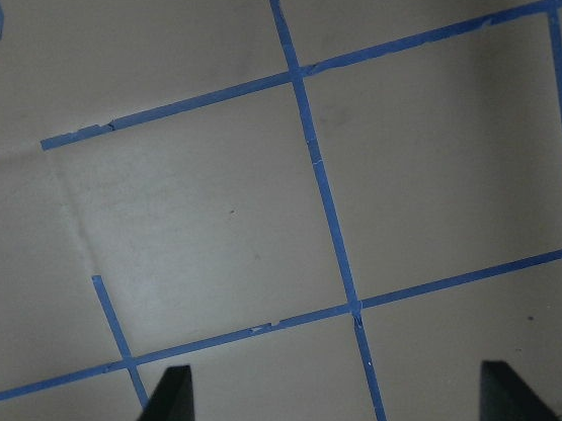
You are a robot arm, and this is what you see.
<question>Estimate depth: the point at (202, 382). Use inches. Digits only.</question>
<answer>20.2</answer>
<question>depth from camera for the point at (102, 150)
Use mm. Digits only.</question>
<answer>456</answer>
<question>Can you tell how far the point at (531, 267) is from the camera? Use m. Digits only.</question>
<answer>0.473</answer>
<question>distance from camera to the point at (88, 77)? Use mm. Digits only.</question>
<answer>439</answer>
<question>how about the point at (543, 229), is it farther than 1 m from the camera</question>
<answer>no</answer>
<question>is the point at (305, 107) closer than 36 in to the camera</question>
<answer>yes</answer>
